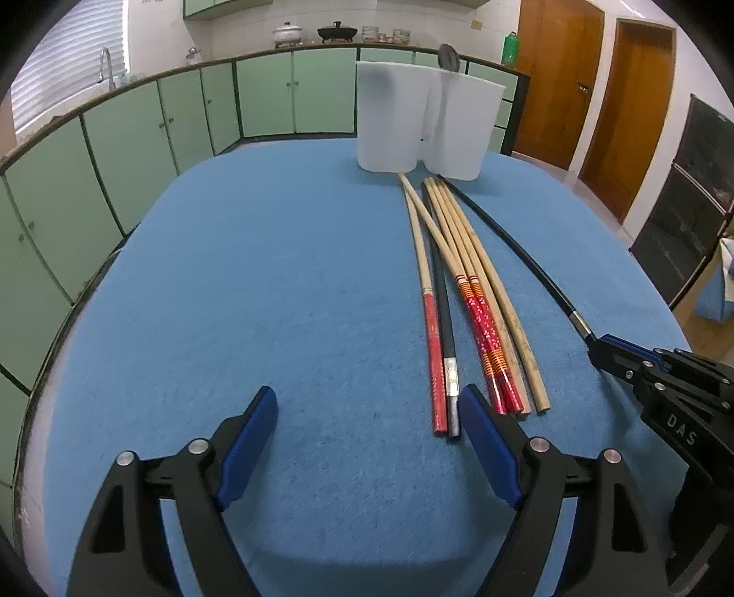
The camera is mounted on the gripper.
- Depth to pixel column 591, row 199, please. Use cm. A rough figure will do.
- approx. 166 cm
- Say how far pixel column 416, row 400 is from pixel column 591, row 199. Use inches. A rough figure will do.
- approx. 103 in
